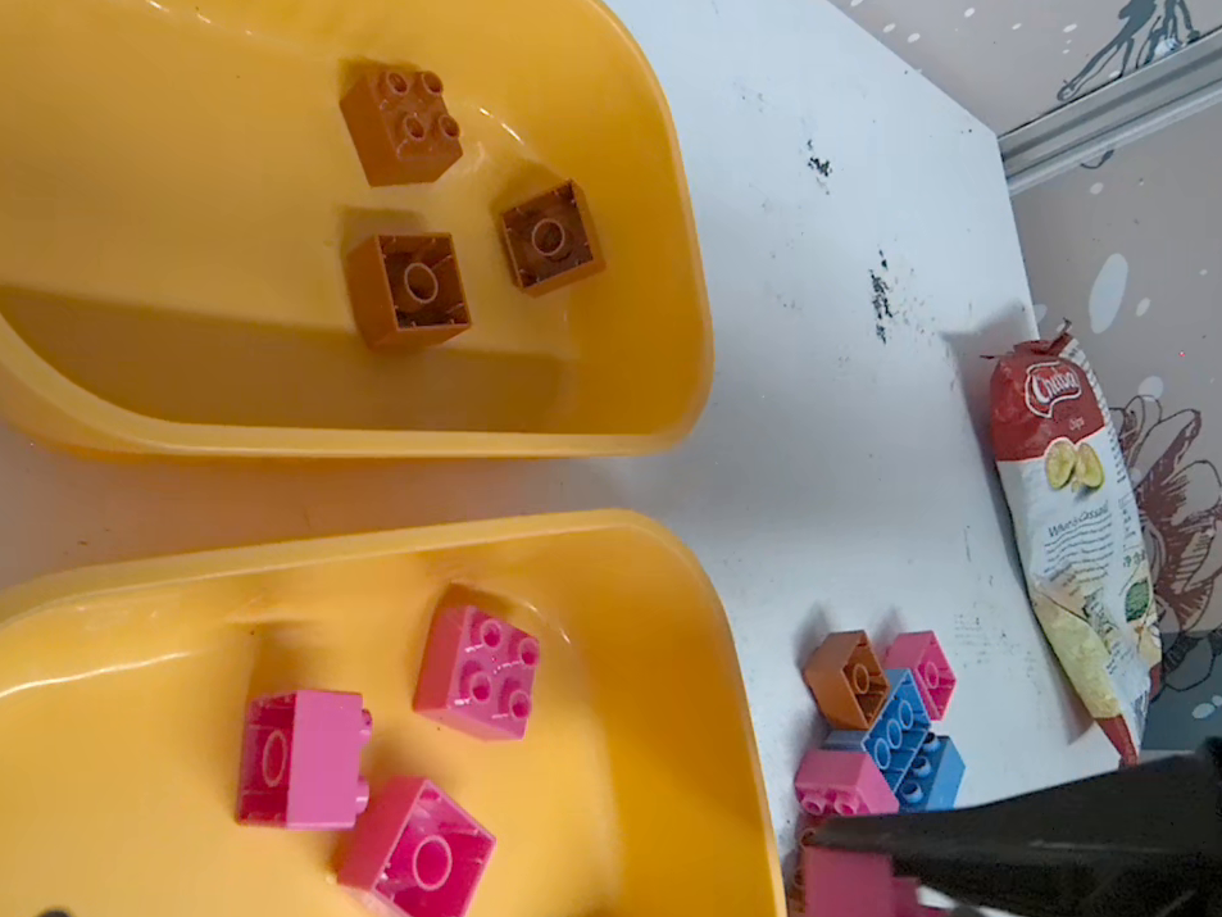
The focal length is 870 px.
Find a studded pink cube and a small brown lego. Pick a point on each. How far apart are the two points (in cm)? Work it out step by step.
Studded pink cube: pixel (477, 658), depth ≈ 27.2 cm
Small brown lego: pixel (400, 125), depth ≈ 29.7 cm
Offset across the image ≈ 16.8 cm
Depth offset = 29.7 − 27.2 = 2.5 cm
Straight-line distance = √(offset across the image² + depth offset²) = √(16.8² + 2.5²) = 17.0 cm
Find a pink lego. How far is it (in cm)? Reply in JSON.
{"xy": [307, 734], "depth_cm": 21.9}
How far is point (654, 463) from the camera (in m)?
0.38
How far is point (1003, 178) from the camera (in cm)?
78.0
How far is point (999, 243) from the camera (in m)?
0.74
